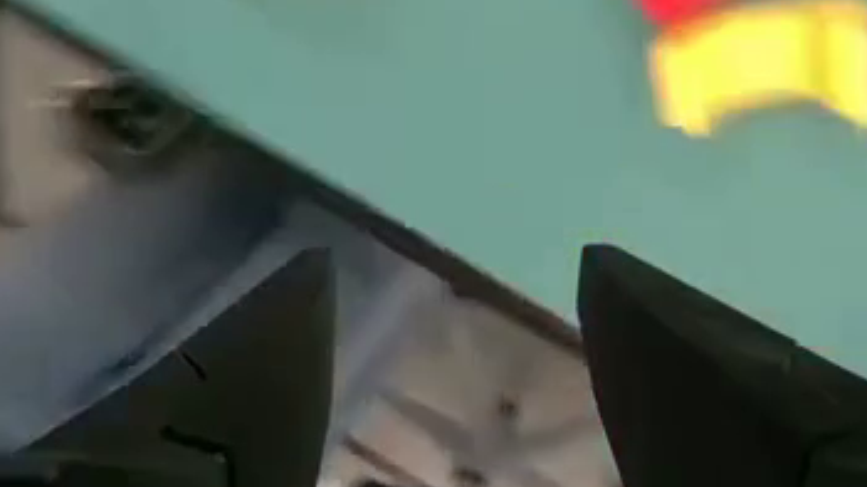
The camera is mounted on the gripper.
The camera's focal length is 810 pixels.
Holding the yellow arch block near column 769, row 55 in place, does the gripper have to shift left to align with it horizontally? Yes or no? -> no
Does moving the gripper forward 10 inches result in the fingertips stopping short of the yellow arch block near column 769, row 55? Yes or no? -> no
